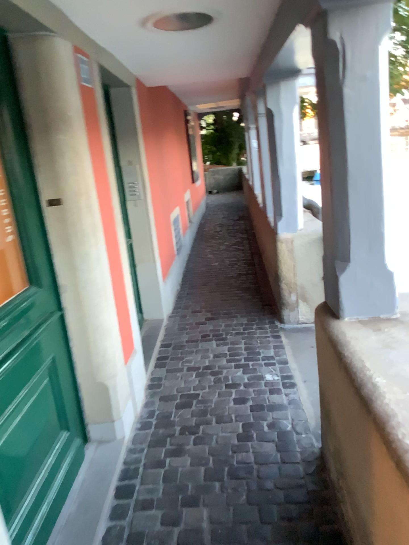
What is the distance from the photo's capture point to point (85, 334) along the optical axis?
7.23 feet

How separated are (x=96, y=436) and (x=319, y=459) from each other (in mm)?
1095

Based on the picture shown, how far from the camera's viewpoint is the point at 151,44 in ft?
8.50

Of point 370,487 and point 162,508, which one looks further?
point 162,508

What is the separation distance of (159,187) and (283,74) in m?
1.58

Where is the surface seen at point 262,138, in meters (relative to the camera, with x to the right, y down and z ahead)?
(0.44, -0.97, 3.42)

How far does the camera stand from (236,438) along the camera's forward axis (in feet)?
7.48

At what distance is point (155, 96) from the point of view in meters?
4.08

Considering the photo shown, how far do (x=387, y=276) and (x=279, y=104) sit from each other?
6.57 feet

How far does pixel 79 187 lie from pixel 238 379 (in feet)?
5.18

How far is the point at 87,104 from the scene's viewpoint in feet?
7.36

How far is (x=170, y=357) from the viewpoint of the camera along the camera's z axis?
328 centimetres

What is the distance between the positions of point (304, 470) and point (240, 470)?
0.29 meters

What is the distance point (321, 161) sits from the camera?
5.51 feet

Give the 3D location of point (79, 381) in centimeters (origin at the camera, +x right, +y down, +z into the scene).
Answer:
(-62, 57, 224)

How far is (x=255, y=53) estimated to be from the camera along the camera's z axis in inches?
117

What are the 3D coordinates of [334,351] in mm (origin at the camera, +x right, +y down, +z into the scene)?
(463, 300, 1596)

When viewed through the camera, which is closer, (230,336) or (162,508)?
(162,508)

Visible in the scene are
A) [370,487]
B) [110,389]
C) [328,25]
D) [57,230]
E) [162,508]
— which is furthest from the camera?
[110,389]

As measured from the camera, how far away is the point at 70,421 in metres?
2.10

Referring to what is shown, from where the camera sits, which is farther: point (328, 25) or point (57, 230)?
point (57, 230)

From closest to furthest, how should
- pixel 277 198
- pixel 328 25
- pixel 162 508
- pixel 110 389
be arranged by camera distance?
1. pixel 328 25
2. pixel 162 508
3. pixel 110 389
4. pixel 277 198

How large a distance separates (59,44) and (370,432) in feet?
6.09
